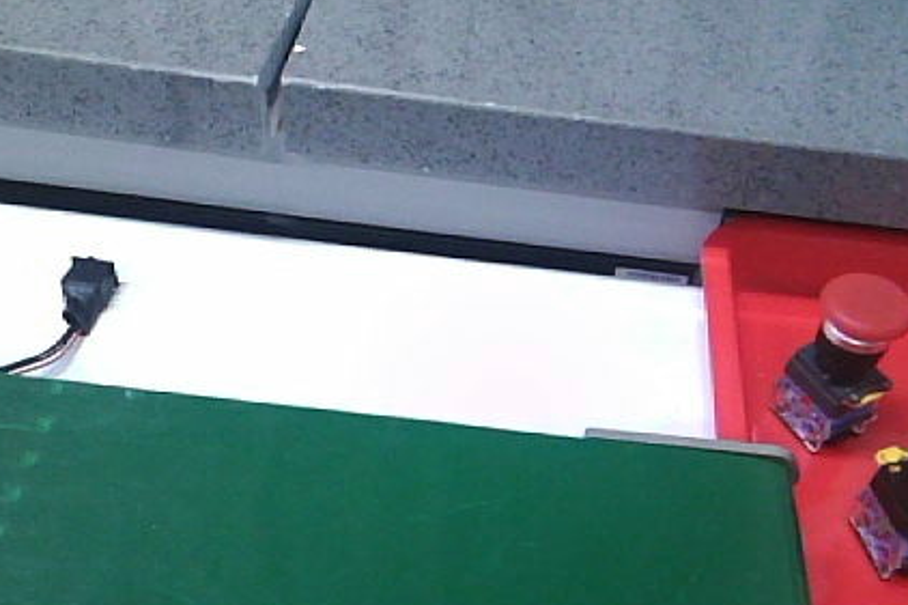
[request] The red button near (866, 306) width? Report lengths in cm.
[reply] about 3.6 cm
